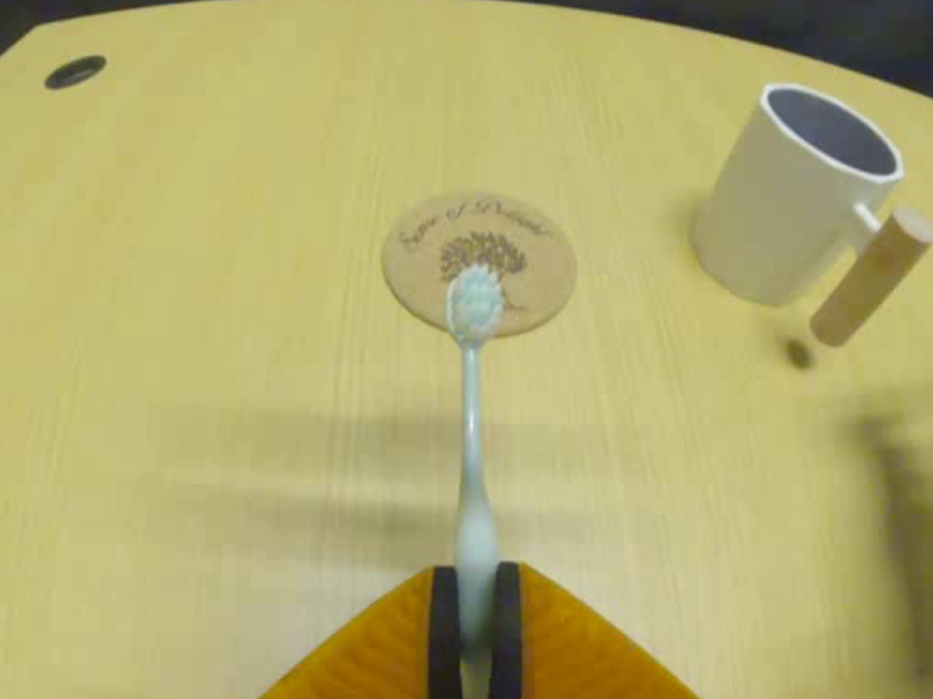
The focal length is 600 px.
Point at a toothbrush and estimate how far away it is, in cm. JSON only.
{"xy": [479, 541], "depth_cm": 14.4}
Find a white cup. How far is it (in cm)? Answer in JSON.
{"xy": [812, 176], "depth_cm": 24.0}
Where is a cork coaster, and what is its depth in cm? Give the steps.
Position in the image: (462, 228)
Edges: (384, 252), (572, 271)
Span in pixels = sqrt((572 - 384)**2 + (271 - 252)**2) = 189 px
Physical span ~ 10.1 cm
Distance = focal length * physical span / span in pixels = 600 * 10.1 / 189 = 32.1 cm
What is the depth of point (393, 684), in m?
0.09
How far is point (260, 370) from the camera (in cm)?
26.4
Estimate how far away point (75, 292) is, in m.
0.28
